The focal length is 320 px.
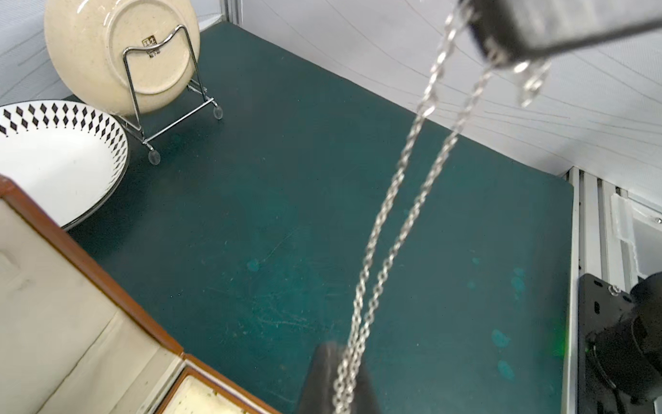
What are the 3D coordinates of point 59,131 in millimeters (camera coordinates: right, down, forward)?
(-349, -92, 418)

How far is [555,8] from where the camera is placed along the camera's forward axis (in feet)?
0.165

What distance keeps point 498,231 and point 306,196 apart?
26.6cm

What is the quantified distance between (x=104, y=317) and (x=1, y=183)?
0.343ft

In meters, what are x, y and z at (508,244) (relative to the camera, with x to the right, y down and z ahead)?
(0.239, 0.045, 0.432)

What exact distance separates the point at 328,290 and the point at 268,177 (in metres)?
0.167

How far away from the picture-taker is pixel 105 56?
332 mm

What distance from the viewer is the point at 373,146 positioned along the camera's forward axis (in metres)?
0.502

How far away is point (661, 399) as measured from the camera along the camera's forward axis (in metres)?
0.334

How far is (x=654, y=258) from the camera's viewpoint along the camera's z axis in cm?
44.8

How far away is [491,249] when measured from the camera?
1.386 ft

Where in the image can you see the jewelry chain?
[412,210]

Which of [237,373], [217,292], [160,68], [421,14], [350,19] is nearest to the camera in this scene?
[237,373]

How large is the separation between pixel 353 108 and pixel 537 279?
1.179 ft

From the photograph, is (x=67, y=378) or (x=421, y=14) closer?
(x=67, y=378)

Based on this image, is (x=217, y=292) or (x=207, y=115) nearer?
(x=217, y=292)

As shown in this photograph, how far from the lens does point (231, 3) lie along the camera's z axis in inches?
25.36

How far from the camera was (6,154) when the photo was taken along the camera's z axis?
39.4cm
